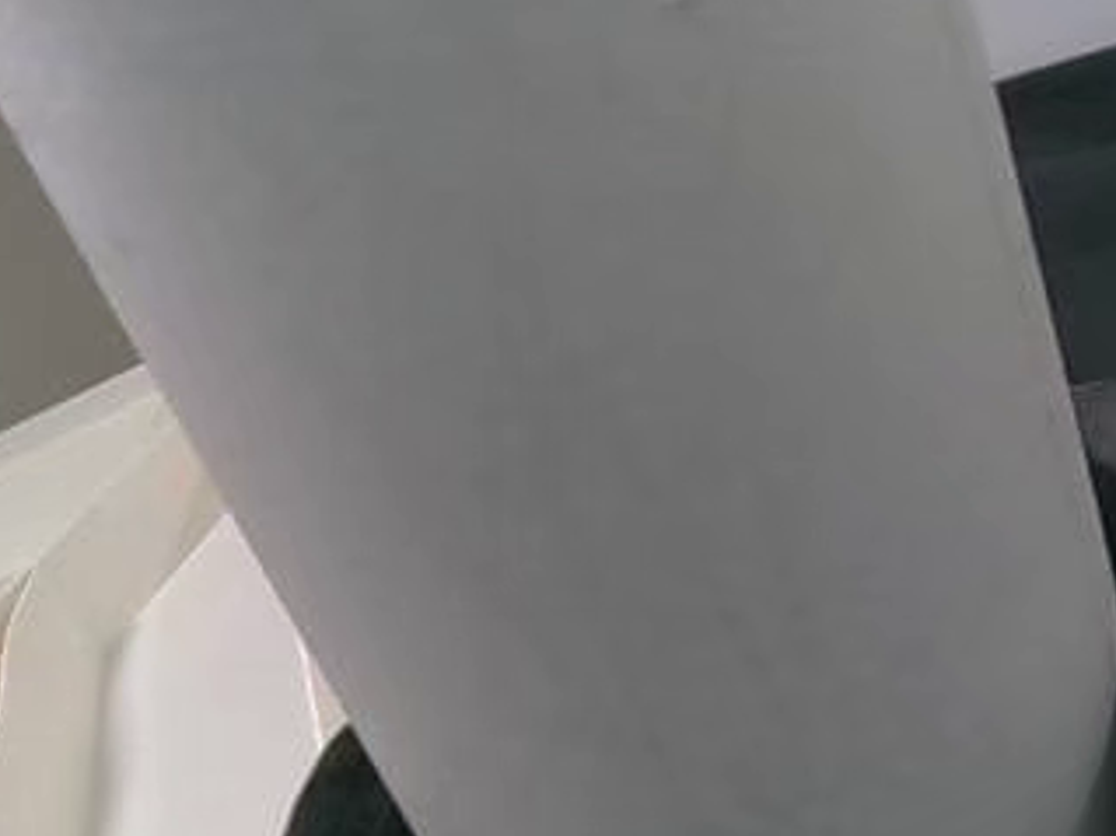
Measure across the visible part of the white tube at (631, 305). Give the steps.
Real span ≈ 3.6 cm
Edges: (246, 527), (989, 100)
Apparent span = sqrt((989 - 246)^2 + (527 - 100)^2) = 857 px
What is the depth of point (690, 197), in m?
0.053
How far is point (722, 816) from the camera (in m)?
0.057
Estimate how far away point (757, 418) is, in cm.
5.4
